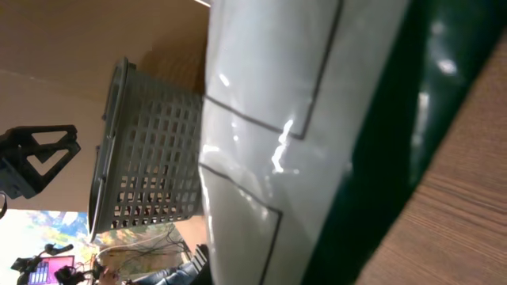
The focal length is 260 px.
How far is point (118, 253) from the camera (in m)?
2.08
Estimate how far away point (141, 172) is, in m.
0.60
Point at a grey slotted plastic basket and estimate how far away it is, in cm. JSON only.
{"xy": [145, 193], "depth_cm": 61.7}
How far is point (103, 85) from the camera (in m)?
0.83
